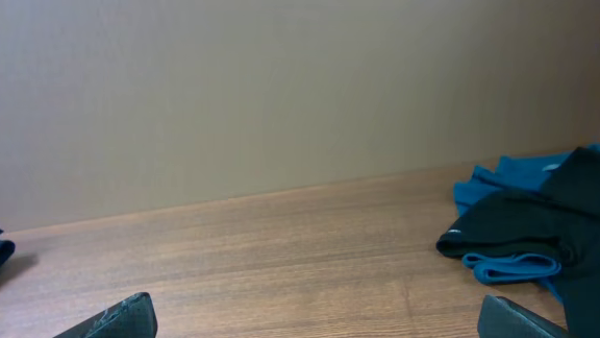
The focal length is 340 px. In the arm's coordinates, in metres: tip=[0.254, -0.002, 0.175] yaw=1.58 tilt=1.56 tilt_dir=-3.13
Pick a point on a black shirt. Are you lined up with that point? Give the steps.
Black shirt: pixel (578, 225)
Where the gripper would land if lowered vertically: below the image
Gap right in the image: about 0.253 m
Gap up in the image: about 0.243 m
Image right, in the arm's axes = (cos(yaw), sin(yaw)) = (cos(1.58), sin(1.58)) = (-0.009, 1.000)
Image up, in the arm's axes = (-sin(yaw), cos(yaw)) = (-1.000, -0.009)
Move = gap right * image right + gap up * image up = 0.253 * (-0.009, 1.000) + 0.243 * (-1.000, -0.009) = (-0.245, 0.251) m
New position = tip + move = (0.254, -0.002) + (-0.245, 0.251) = (0.009, 0.249) m
Length of the move = sqrt((-0.245)^2 + 0.251^2) = 0.351 m
Lined up (within 0.02 m)? 0.351 >= 0.02, so no
